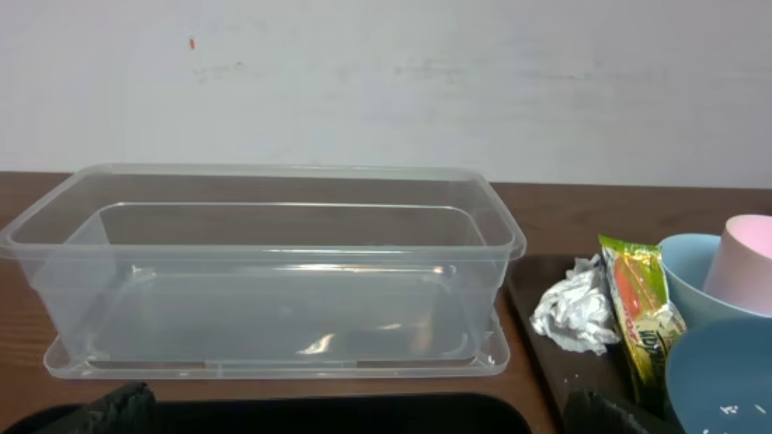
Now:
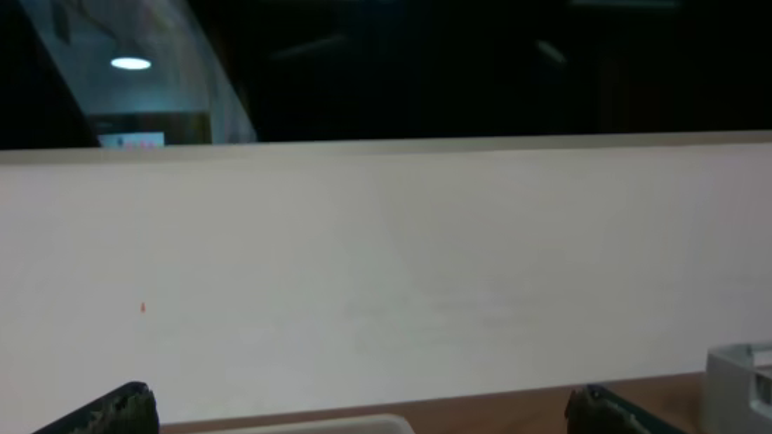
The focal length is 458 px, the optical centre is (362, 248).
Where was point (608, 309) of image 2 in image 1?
[739, 99]
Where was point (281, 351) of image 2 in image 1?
[340, 111]
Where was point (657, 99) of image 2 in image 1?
out of view
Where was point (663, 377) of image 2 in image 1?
out of view
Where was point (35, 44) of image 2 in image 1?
out of view
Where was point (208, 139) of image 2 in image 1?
out of view
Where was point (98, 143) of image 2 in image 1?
out of view
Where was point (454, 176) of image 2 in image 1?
out of view
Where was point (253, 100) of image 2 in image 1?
out of view
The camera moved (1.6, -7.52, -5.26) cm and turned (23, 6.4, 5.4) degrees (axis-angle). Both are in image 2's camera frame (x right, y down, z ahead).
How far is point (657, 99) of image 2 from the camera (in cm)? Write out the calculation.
Match in image 1: out of view, so can't triangulate
Depth by eye ≈ 69.5 cm
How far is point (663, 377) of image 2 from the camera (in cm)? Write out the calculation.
Match in image 1: out of view, so can't triangulate
Depth by eye ≈ 72.2 cm
